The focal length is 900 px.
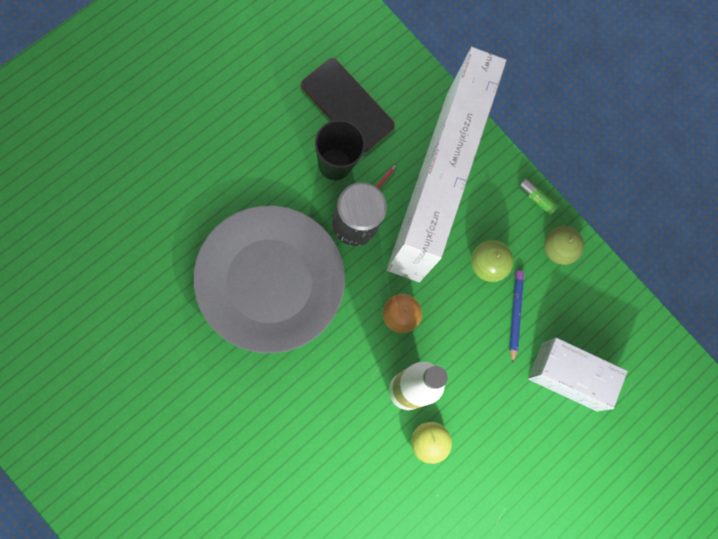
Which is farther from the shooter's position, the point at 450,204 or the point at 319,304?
the point at 319,304

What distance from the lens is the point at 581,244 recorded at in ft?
4.66

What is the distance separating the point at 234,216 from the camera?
4.584 ft

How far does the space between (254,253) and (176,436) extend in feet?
0.99

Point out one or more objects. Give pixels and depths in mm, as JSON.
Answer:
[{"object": "cup", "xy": [338, 148], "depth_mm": 1455}, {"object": "phone", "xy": [347, 101], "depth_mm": 1475}, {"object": "box", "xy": [446, 166], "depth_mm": 1290}, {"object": "plate", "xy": [268, 279], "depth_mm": 1403}]

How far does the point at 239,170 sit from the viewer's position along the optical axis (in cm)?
143.9

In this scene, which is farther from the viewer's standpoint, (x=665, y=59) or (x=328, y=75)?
(x=665, y=59)

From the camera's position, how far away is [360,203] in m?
1.33

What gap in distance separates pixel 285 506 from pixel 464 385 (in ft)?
1.09

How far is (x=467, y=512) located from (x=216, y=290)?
513 mm

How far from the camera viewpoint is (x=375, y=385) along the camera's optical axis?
1.39 m

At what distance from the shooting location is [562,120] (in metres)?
2.22

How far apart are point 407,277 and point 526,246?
206mm

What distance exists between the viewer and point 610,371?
1363mm

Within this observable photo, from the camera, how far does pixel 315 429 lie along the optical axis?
1.37 m

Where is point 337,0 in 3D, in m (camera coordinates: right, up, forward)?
(-0.036, 0.456, 1.520)

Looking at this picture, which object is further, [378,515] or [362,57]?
[362,57]

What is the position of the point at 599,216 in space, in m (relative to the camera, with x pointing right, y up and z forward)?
(0.586, 0.130, 2.177)
